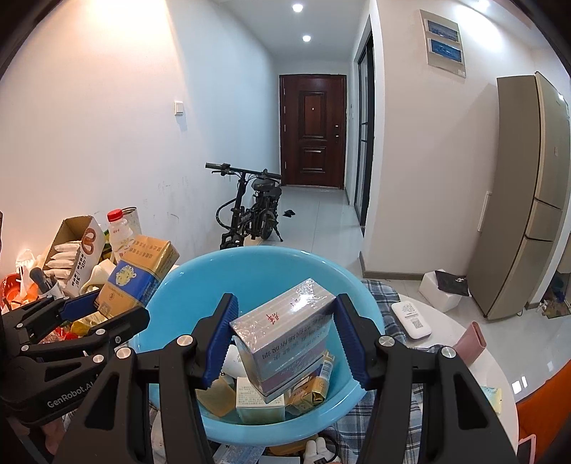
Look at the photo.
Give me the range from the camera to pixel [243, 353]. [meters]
0.10 m.
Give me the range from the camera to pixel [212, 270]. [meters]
0.34 m.
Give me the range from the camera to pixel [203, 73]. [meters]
1.24 m.
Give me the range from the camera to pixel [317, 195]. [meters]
3.68 m.
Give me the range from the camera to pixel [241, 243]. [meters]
1.39 m.
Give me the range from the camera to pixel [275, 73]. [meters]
2.97 m.
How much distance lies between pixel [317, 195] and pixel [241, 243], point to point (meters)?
2.53 m.
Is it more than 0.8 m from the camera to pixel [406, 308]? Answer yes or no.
No.
